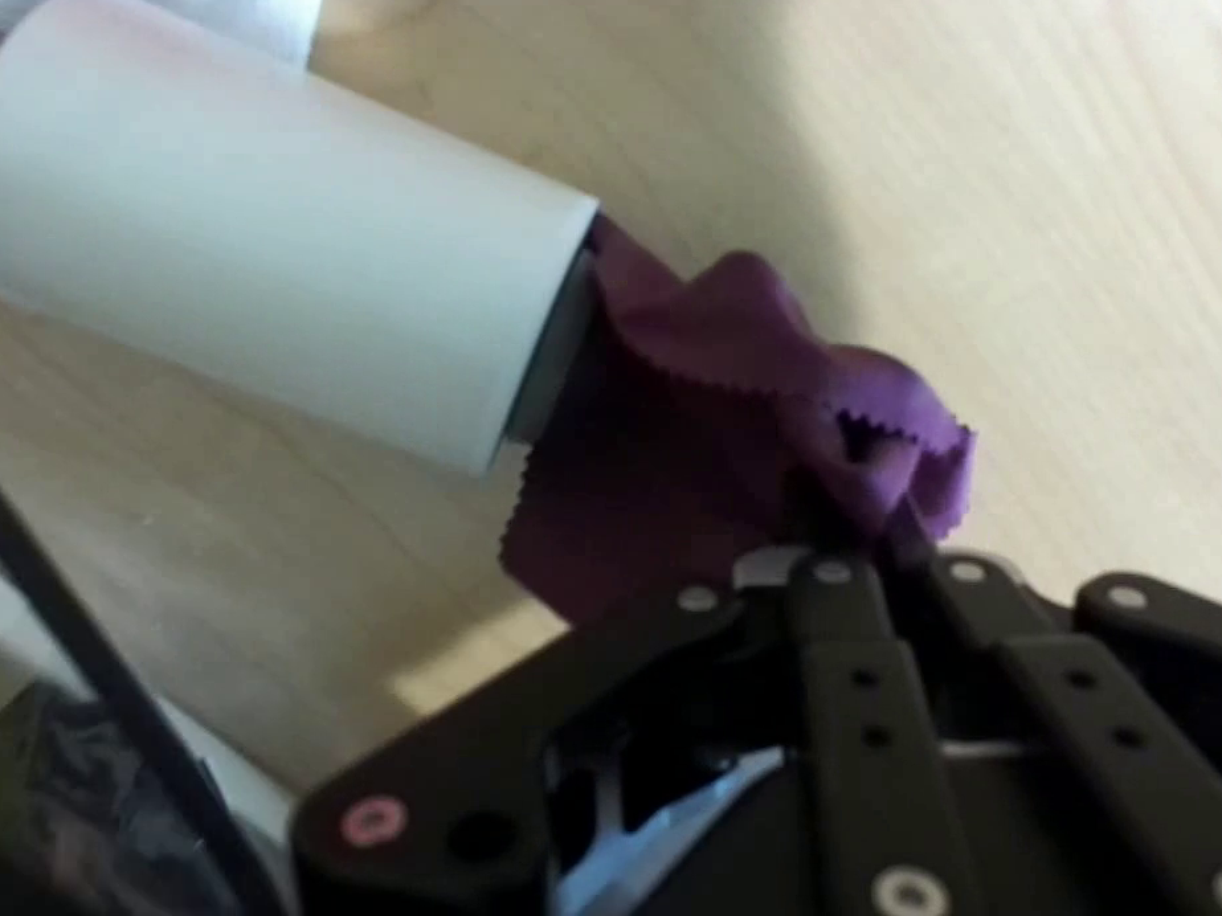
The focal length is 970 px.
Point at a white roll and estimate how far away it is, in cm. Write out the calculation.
Position in the image: (273, 228)
Edges: (209, 378), (333, 84)
Size in the image = √((333 - 209)² + (378 - 84)²) = 319 px
Actual size ≈ 6.2 cm
Depth = focal length × actual size / size in the image = 970 × 6.2 / 319 = 18.9 cm
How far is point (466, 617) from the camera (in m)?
0.282
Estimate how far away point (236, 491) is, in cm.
26.8
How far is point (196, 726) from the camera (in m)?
0.300
